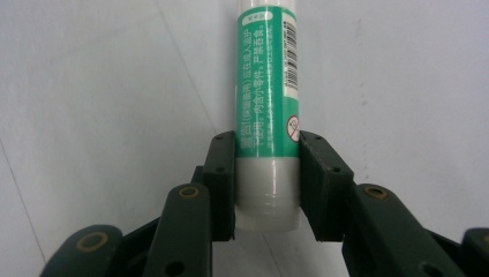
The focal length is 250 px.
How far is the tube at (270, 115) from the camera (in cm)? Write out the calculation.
Actual size ≈ 2.0 cm
Opposite edges: (237, 115), (298, 115)
Size in pixels = 298 − 237 = 61 px
Depth = focal length × actual size ÷ size in pixels = 250 × 2.0 ÷ 61 = 8.2 cm
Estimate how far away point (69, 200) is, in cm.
11.5
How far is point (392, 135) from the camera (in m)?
0.119
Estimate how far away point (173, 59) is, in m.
0.120
